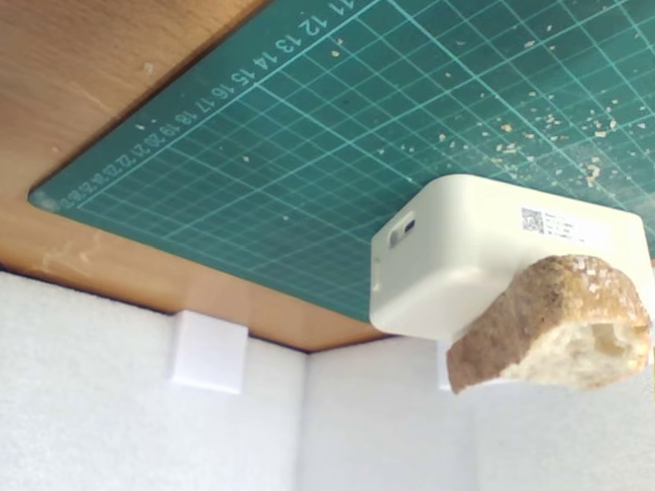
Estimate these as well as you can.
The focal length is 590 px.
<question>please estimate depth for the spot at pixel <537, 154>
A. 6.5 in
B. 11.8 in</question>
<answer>B</answer>
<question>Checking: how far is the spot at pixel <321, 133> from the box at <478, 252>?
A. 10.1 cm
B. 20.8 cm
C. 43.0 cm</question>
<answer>A</answer>
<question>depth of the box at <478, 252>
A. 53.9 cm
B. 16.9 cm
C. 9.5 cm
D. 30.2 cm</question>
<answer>D</answer>
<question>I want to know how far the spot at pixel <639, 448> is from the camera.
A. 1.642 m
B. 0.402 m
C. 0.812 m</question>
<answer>B</answer>
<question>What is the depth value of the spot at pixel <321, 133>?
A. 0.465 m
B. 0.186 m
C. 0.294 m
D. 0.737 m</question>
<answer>C</answer>
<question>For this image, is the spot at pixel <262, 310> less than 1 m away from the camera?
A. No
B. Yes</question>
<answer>B</answer>
